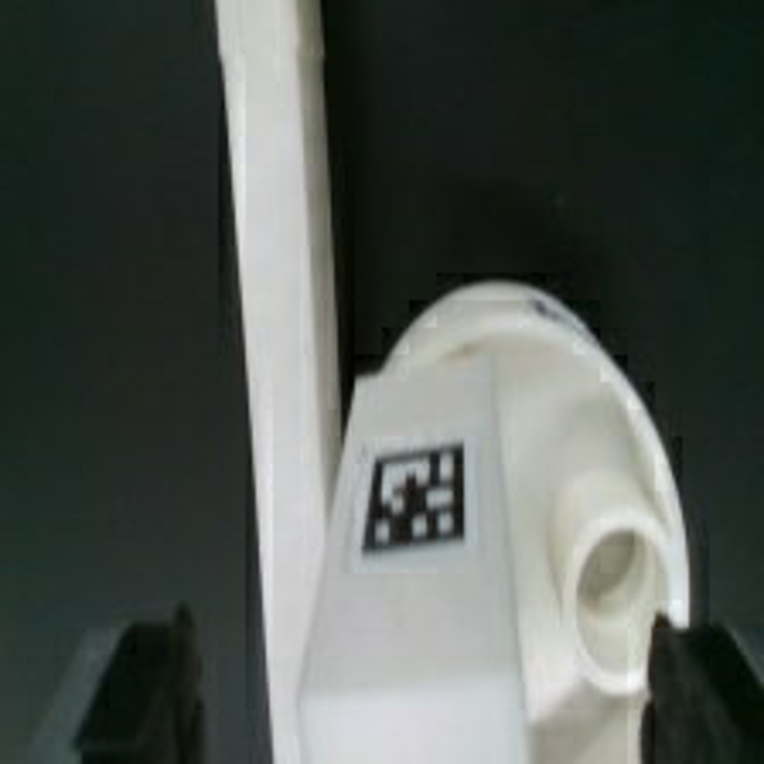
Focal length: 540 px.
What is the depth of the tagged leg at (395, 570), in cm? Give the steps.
True size ~ 3.4 cm
Endpoints: (324, 578), (511, 559)
Apparent size = sqrt((511 - 324)**2 + (578 - 559)**2) = 188 px
Distance = focal length * true size / apparent size = 540 * 3.4 / 188 = 9.8 cm
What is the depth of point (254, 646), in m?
0.202
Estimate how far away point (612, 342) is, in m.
0.172
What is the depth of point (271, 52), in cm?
14.1
